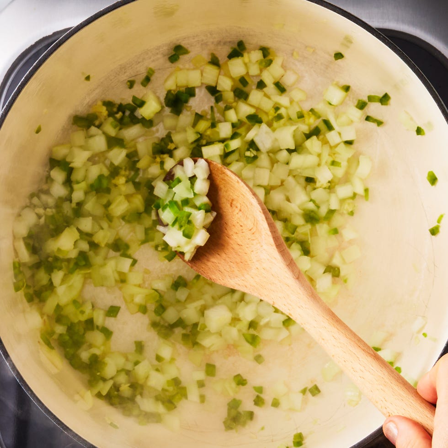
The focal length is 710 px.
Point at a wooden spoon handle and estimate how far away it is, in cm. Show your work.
Pixel: (353, 353)
Opposite edges: (279, 279), (432, 431)
Apparent size = √((432 - 279)² + (431 - 279)²) = 216 px
Physical size ≈ 11.3 cm
Distance = focal length × physical size / apparent size = 710 × 11.3 / 216 = 37.1 cm
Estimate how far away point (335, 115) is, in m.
0.46
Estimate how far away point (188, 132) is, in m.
0.46
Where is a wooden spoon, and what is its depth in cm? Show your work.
Pixel: (290, 293)
Opposite edges: (208, 160), (430, 432)
Apparent size = √((430 - 208)² + (432 - 160)²) = 351 px
Physical size ≈ 20.2 cm
Distance = focal length × physical size / apparent size = 710 × 20.2 / 351 = 40.9 cm
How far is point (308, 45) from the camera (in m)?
0.44
